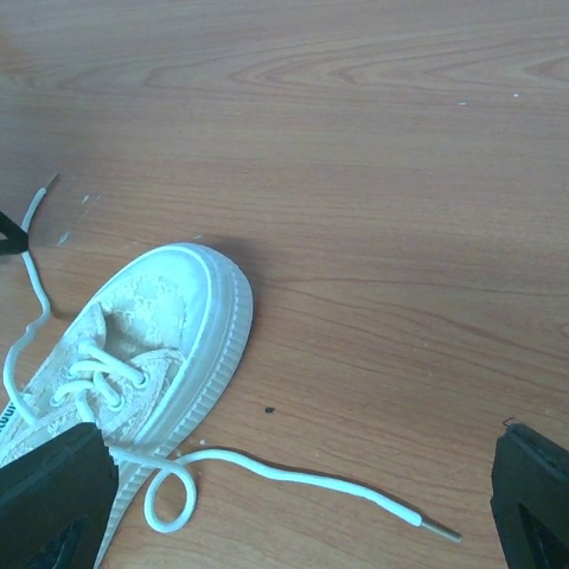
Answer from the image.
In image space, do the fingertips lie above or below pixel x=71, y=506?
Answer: Above
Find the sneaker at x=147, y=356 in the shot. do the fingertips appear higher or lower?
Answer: Lower
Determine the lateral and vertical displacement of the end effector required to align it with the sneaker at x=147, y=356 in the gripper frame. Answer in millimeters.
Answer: 82 mm to the left, 70 mm down
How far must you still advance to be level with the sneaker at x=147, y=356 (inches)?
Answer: About 5.2 in
